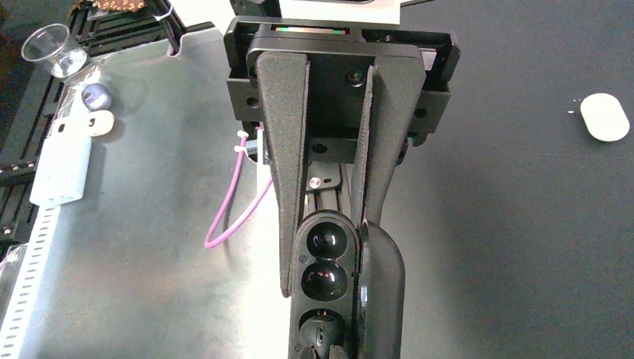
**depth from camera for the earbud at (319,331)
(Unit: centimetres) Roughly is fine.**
11 centimetres, roughly.

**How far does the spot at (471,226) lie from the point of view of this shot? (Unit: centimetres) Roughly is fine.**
40 centimetres or so.

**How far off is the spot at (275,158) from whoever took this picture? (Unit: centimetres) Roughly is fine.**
13 centimetres from the camera.

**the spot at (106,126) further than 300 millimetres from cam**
Yes.

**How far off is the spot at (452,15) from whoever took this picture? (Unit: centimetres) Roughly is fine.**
Around 55 centimetres.

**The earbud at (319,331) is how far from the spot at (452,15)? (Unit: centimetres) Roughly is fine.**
Best guess: 59 centimetres.

